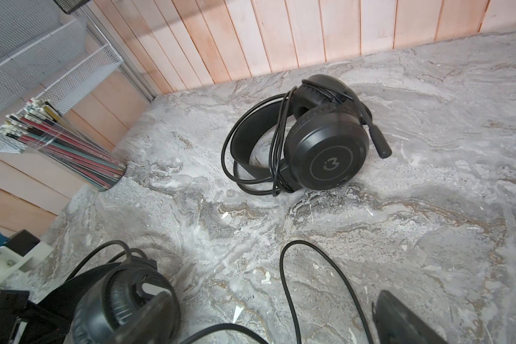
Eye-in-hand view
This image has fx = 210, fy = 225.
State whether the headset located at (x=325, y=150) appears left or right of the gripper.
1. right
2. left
1. right
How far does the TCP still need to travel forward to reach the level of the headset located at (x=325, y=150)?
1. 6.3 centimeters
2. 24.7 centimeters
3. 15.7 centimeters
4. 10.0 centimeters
3. 15.7 centimeters
